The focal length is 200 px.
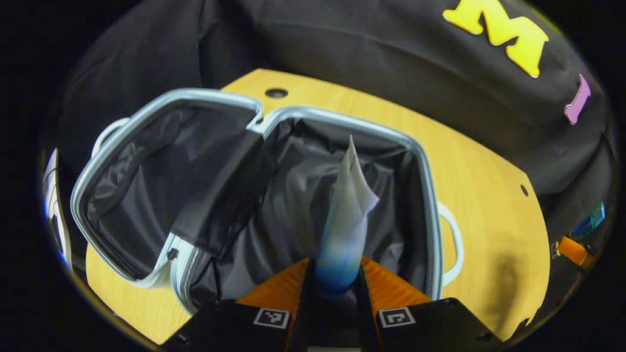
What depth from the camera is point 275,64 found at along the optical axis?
18.52 inches

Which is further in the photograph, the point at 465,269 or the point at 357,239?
the point at 465,269

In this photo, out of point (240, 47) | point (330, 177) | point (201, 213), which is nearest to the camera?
point (201, 213)

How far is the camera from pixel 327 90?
45.4 centimetres

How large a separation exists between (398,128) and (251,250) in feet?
1.293

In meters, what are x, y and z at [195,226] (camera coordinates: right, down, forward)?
(-0.093, 0.043, 0.126)

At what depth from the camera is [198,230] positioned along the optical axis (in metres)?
0.125

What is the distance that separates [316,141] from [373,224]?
15.9cm

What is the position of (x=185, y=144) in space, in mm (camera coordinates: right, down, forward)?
(-172, -48, 212)

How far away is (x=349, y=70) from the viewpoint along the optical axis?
43.1cm

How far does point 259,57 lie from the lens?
18.08 inches

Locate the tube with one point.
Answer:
(345, 218)

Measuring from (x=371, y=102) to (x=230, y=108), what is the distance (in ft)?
1.143

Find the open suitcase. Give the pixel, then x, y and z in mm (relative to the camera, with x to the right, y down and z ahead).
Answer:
(290, 200), at (-27, 33, 229)

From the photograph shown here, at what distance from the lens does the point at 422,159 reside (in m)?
0.229

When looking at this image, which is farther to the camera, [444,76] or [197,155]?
[444,76]

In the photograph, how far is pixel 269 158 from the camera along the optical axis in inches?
9.19

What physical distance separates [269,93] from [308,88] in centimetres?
10.6

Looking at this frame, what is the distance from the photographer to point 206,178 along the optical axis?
6.32 inches
